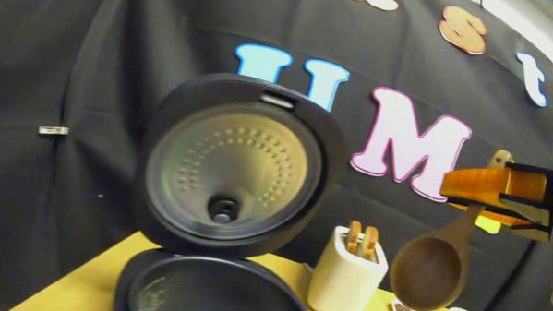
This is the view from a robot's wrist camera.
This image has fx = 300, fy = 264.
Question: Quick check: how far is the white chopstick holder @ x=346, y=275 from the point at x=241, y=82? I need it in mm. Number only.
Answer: 466

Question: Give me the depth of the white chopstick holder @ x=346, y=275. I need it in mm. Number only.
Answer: 538

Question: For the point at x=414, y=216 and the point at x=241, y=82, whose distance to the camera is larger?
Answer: point at x=414, y=216

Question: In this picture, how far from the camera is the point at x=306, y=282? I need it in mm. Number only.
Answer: 675

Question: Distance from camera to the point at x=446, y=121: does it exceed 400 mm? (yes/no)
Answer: yes

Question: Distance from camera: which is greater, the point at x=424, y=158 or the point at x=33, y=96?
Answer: point at x=424, y=158

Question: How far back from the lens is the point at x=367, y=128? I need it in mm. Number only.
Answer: 879

